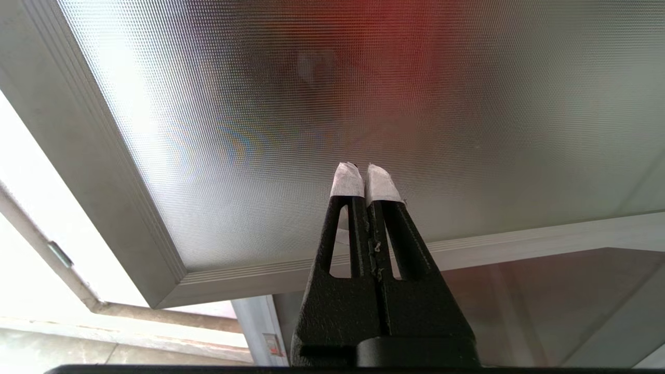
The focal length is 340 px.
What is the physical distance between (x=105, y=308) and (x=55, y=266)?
228 mm

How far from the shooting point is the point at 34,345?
1184 mm

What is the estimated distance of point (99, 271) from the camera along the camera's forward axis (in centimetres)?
96.4

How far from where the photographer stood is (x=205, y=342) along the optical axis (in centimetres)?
109.1

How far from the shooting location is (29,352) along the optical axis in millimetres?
1169

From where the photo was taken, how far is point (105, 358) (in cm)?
111.6

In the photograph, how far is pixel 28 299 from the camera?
3.547 ft

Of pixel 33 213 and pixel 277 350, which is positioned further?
pixel 33 213

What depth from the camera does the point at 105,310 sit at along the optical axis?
42.66 inches

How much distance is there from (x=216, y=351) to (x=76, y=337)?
21.10 inches

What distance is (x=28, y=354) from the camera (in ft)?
3.814

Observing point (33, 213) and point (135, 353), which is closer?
point (33, 213)

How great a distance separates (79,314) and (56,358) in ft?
0.690

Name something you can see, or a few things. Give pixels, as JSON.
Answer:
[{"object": "door", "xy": [321, 119]}]

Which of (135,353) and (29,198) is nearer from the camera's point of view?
(29,198)

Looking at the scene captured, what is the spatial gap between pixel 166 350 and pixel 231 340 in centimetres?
28.9

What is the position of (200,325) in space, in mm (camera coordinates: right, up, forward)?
(-413, -429, 1045)

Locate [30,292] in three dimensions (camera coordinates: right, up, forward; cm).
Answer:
(-94.1, -32.6, 104.4)
